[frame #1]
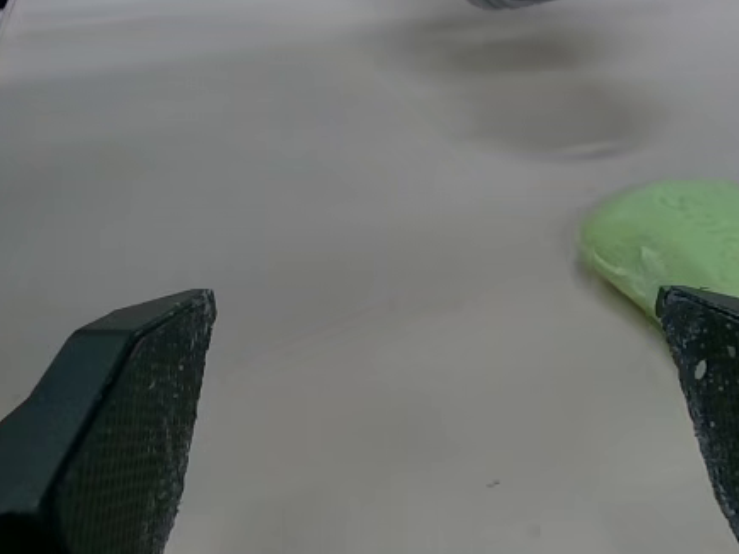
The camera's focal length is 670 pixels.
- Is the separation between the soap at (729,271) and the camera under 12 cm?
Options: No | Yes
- No
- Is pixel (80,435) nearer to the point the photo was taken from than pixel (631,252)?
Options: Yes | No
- Yes
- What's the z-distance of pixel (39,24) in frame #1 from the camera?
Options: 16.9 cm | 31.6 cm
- 31.6 cm
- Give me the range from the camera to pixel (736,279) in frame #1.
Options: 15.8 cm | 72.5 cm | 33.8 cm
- 15.8 cm
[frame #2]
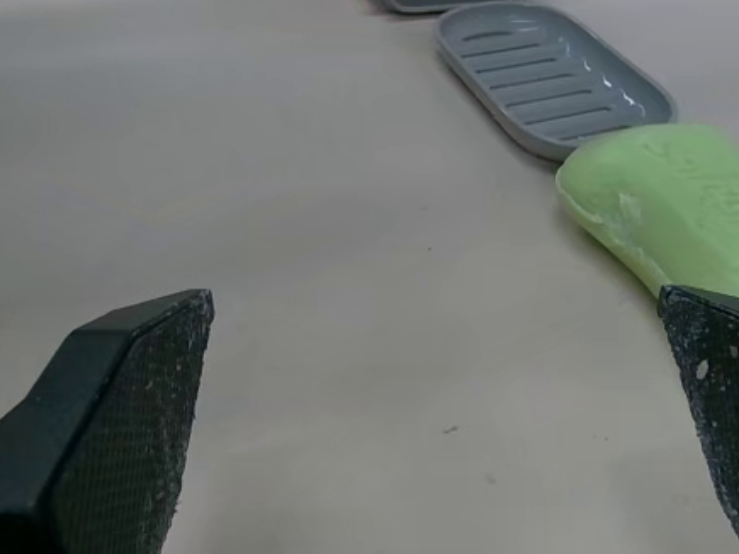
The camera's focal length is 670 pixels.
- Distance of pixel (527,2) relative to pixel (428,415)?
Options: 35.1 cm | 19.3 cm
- 19.3 cm
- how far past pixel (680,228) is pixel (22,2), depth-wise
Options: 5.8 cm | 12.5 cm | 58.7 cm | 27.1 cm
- 12.5 cm
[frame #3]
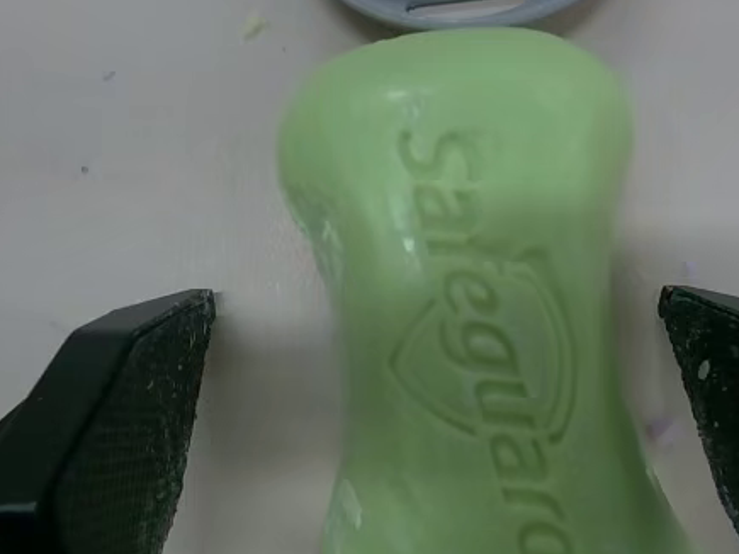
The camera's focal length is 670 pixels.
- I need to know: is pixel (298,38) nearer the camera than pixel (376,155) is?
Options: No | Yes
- No
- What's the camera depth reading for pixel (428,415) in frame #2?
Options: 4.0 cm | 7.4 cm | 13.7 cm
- 13.7 cm
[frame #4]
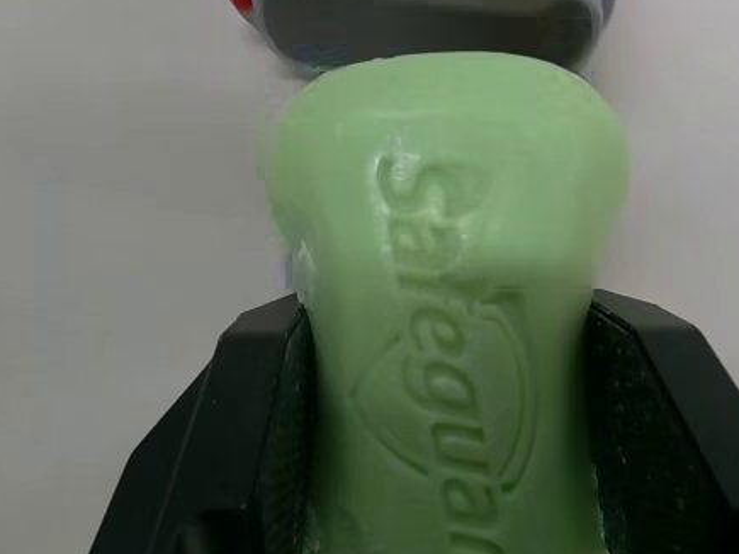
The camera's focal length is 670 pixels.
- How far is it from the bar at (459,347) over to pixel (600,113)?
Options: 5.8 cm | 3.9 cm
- 3.9 cm
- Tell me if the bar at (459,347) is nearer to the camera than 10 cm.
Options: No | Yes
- Yes
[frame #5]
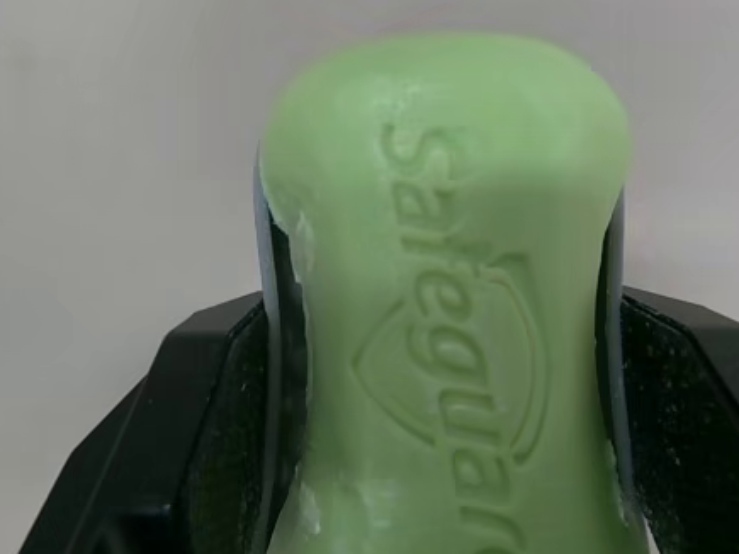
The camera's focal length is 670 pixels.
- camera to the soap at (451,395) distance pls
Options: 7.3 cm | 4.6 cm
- 7.3 cm
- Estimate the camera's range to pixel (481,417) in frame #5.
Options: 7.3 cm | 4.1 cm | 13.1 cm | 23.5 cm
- 7.3 cm
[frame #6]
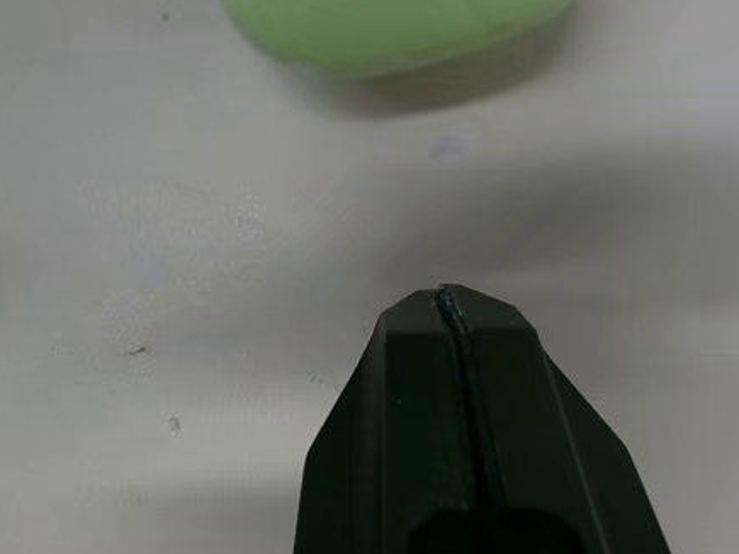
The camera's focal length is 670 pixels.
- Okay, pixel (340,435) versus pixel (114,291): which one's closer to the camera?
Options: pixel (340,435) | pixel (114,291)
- pixel (340,435)
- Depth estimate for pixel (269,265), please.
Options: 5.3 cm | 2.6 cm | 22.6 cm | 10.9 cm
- 10.9 cm
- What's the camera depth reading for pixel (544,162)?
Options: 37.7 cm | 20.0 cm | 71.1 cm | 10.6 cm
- 10.6 cm
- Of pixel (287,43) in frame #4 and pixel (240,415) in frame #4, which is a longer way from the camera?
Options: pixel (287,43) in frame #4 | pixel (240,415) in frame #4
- pixel (287,43) in frame #4
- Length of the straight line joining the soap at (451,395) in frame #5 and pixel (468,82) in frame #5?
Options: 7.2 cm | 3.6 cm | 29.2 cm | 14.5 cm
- 3.6 cm
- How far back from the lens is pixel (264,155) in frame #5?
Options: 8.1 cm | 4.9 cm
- 8.1 cm
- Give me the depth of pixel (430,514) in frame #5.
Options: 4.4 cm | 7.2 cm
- 7.2 cm
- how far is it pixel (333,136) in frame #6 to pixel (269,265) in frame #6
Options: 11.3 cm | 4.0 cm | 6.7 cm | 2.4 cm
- 2.4 cm
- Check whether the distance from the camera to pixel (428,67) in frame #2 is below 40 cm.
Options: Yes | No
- Yes
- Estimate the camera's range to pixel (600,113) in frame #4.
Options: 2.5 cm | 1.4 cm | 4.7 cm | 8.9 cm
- 8.9 cm
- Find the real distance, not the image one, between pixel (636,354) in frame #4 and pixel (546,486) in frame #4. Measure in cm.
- 2.0 cm
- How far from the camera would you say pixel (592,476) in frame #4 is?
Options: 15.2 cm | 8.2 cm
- 8.2 cm
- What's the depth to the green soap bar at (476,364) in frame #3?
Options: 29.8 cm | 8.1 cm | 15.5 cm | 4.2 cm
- 8.1 cm
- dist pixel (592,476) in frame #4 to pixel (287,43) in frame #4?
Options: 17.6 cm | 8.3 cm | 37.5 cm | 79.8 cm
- 8.3 cm
